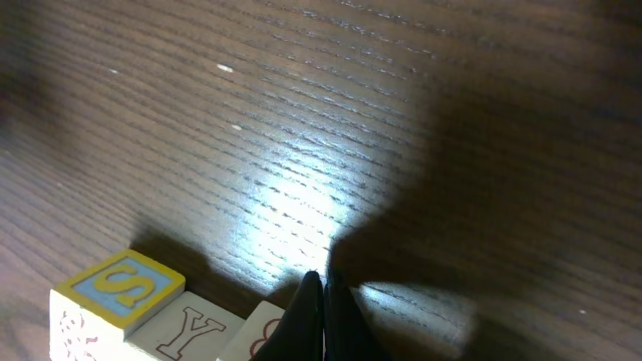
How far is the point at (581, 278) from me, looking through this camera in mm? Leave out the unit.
80
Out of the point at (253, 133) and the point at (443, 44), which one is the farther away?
point at (253, 133)
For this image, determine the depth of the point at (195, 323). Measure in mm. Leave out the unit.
110
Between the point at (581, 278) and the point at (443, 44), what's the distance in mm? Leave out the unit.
67
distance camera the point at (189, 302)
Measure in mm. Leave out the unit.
118
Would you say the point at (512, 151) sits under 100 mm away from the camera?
Yes
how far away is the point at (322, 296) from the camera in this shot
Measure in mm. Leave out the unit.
89
